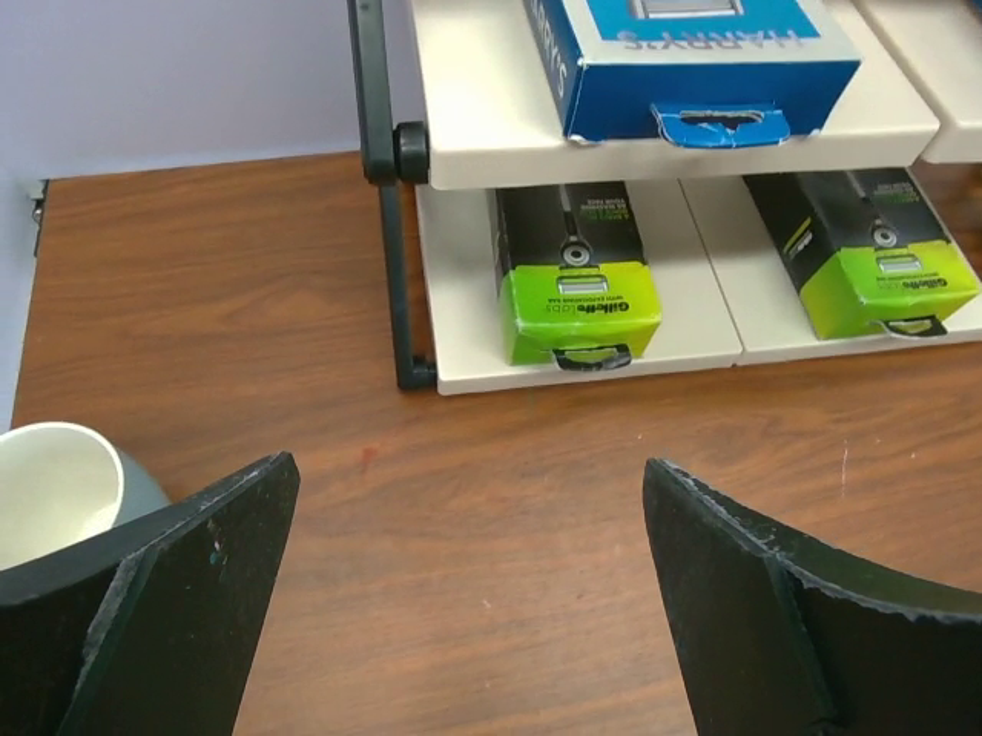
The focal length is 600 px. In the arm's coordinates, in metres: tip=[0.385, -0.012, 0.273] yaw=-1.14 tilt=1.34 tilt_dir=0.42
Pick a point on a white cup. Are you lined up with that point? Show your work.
White cup: at (56, 489)
Going straight down, the gripper lands at: (463, 609)
Offset right in the picture ≈ -0.221 m
Offset up in the picture ≈ 0.049 m
Picture right, in the arm's axes = (cos(yaw), sin(yaw)) = (cos(-1.14), sin(-1.14)) = (0.418, -0.909)
Picture up, in the arm's axes = (-sin(yaw), cos(yaw)) = (0.909, 0.418)
Move = offset right × picture right + offset up × picture up = -0.221 × (0.418, -0.909) + 0.049 × (0.909, 0.418) = (-0.048, 0.221) m
New position = tip + move = (0.385, -0.012) + (-0.048, 0.221) = (0.337, 0.209) m
Distance to move = √((-0.048)² + 0.221²) = 0.226 m
Lined up (within 0.02 m)? 0.226 ≥ 0.02, so no
